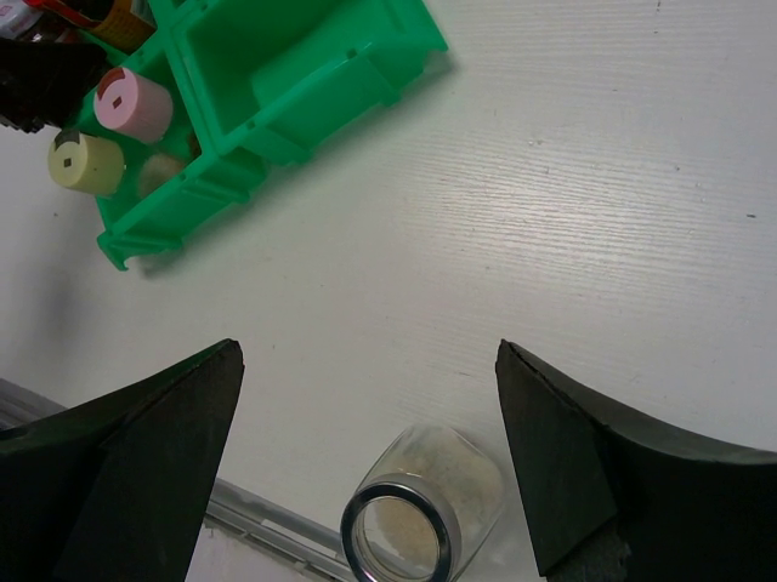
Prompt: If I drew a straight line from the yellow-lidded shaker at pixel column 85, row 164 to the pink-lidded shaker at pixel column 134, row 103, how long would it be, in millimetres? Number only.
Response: 64

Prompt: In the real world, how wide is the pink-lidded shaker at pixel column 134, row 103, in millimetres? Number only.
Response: 57

